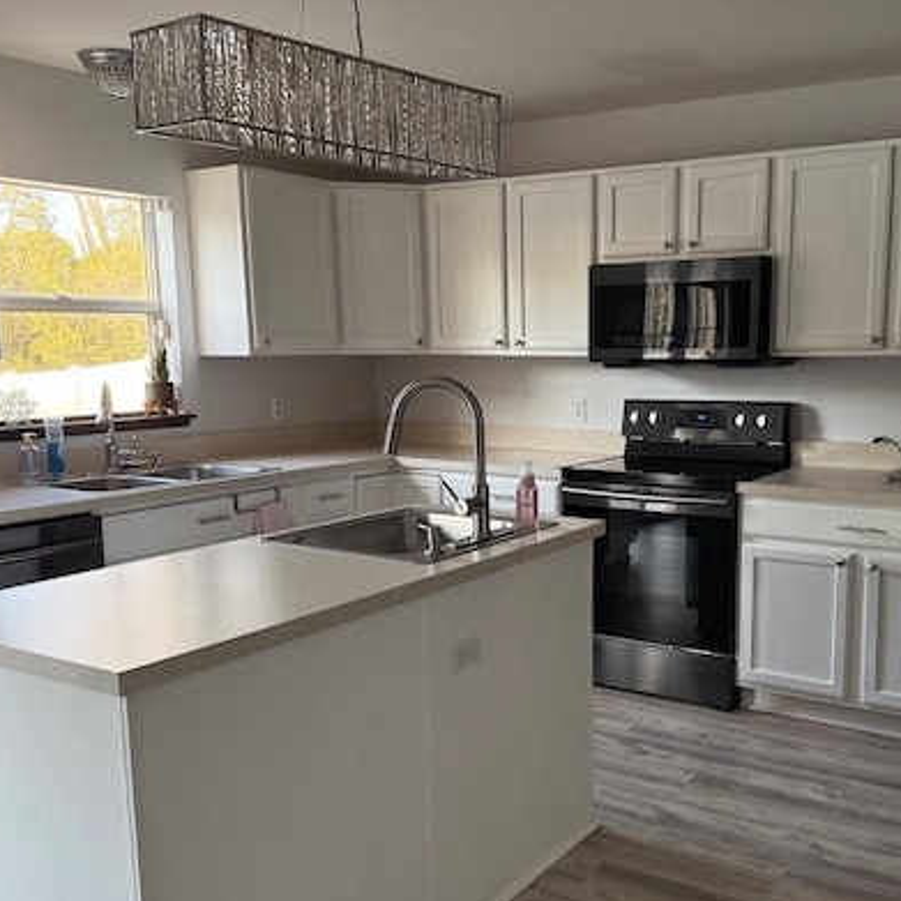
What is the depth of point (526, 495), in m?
2.594
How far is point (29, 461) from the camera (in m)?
3.621
